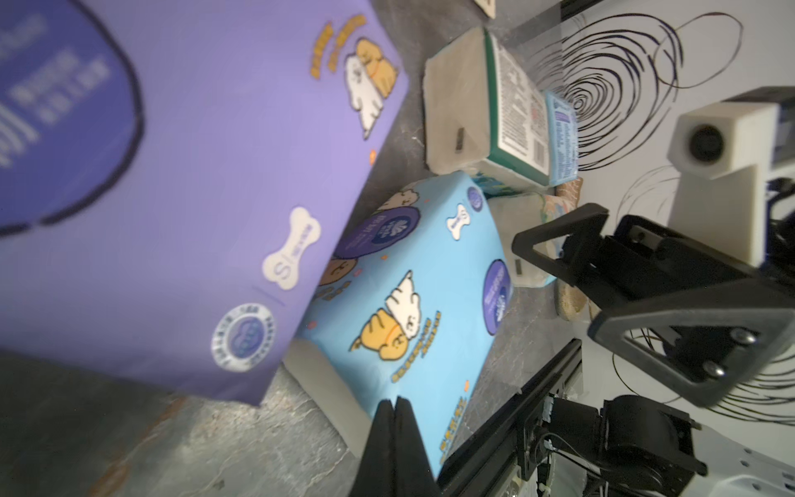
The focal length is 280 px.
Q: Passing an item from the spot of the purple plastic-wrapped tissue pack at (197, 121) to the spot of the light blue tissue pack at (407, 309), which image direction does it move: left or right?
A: right
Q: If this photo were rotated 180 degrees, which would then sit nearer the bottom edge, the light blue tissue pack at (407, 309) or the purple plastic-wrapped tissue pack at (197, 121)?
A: the purple plastic-wrapped tissue pack
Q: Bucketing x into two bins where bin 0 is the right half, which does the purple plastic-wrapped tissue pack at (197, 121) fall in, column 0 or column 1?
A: column 1
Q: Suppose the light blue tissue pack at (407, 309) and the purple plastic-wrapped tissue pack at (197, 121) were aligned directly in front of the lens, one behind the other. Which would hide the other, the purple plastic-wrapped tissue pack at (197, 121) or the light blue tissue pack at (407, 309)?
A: the purple plastic-wrapped tissue pack
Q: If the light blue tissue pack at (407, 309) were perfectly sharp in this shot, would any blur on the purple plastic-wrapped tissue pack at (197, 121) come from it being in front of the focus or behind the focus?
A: in front of the focus
